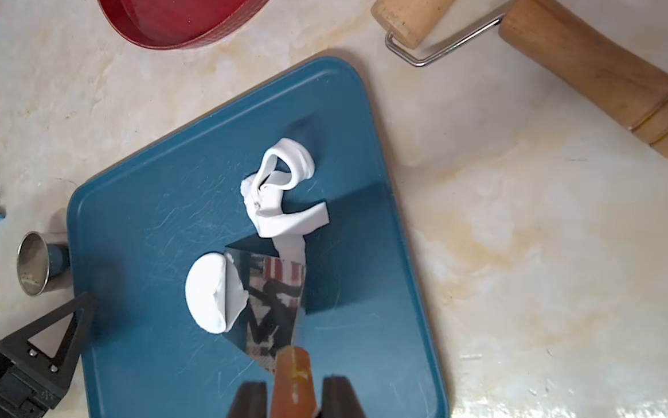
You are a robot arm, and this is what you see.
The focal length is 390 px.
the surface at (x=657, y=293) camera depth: 22 cm
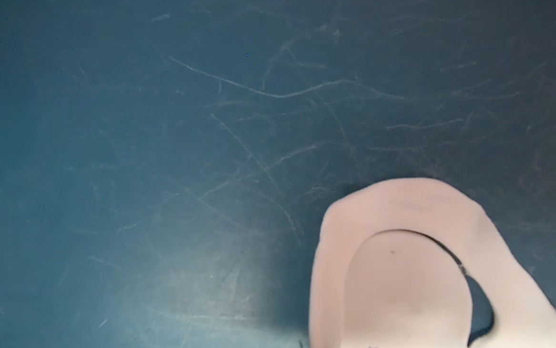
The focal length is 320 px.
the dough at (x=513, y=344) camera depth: 11 cm
